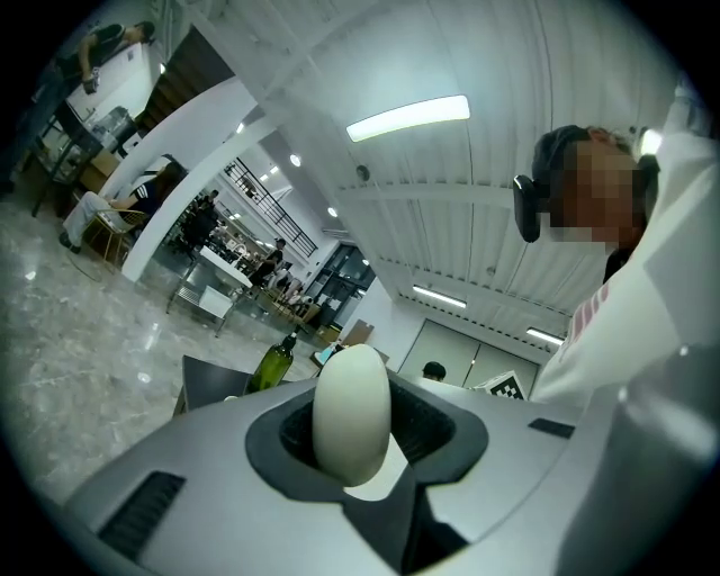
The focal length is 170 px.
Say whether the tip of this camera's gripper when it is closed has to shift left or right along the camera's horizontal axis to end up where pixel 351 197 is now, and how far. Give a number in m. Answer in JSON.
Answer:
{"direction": "left", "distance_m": 0.177}

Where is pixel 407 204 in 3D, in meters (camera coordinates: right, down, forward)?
(0.665, -1.246, 2.270)

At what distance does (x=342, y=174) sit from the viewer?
2433 millimetres

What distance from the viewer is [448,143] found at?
4.097 feet

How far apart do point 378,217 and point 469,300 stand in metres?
2.643

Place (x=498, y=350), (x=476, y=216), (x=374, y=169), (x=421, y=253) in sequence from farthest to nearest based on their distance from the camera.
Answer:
(x=498, y=350) → (x=421, y=253) → (x=374, y=169) → (x=476, y=216)

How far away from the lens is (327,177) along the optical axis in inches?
97.92

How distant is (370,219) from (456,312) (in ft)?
10.734

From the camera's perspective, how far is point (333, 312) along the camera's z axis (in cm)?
589.4

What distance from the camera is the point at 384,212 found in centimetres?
244.3

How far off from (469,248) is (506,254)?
0.538m

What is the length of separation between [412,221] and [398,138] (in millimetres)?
1239

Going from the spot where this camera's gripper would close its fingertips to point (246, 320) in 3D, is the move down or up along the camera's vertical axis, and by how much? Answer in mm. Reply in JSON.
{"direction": "down", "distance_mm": 417}

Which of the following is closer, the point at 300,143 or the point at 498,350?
the point at 300,143

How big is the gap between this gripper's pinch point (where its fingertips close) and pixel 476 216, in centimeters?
235.9

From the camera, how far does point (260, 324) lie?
251.2 cm

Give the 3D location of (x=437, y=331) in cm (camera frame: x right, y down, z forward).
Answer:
(221.3, 122.9, 470.0)

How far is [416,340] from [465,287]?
2.467 meters

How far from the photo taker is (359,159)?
78.87 inches

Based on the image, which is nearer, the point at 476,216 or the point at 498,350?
the point at 476,216

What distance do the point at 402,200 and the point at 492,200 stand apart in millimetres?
1244

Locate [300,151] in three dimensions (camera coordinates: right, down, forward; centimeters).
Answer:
(-89.5, -203.5, 200.4)

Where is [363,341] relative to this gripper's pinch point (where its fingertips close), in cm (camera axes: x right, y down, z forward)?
(5.2, 154.3, 499.1)

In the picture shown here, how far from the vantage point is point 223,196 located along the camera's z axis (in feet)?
16.494

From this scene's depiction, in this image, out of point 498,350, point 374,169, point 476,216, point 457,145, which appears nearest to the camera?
point 457,145

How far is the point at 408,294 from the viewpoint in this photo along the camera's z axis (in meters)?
5.111

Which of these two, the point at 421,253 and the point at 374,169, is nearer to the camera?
the point at 374,169
